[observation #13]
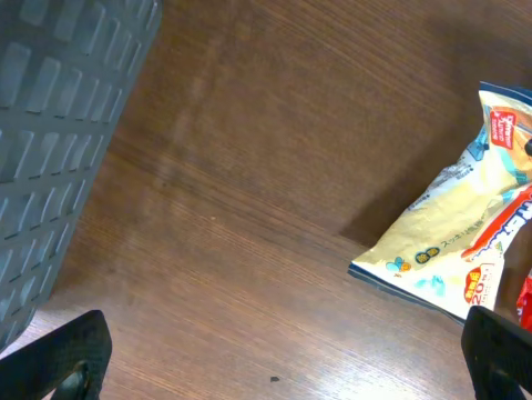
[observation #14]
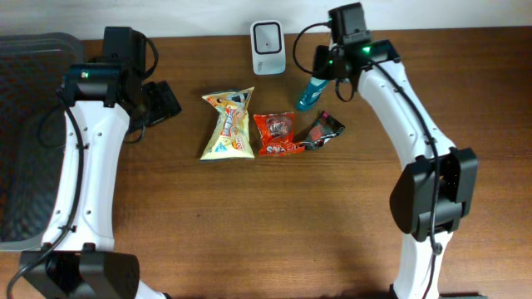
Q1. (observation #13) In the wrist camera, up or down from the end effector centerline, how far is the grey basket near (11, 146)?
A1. 0.9in up

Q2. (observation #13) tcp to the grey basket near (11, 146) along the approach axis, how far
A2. 3.4in

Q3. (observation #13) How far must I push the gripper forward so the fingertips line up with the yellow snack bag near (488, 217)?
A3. 6.6in

